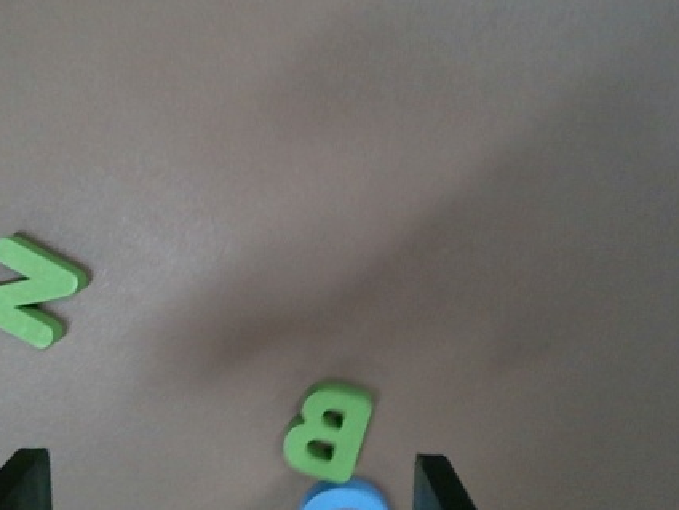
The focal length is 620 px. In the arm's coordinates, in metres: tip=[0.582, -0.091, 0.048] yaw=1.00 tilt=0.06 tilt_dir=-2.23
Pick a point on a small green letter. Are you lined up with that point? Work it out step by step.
Small green letter: pixel (325, 438)
Where the gripper would land: (251, 416)
Gap right in the picture ≈ 0.026 m
Gap up in the picture ≈ -0.005 m
Picture right, in the arm's axes = (cos(yaw), sin(yaw)) = (cos(1.00), sin(1.00)) = (0.540, 0.841)
Picture up, in the arm's axes = (-sin(yaw), cos(yaw)) = (-0.841, 0.540)
Move = gap right × picture right + gap up × picture up = 0.026 × (0.540, 0.841) + (-0.005) × (-0.841, 0.540) = (0.018, 0.019) m
New position = tip + move = (0.582, -0.091) + (0.018, 0.019) = (0.600, -0.072) m
Length of the move = √(0.018² + 0.019²) = 0.026 m
Lined up (within 0.02 m)? 0.026 ≥ 0.02, so no
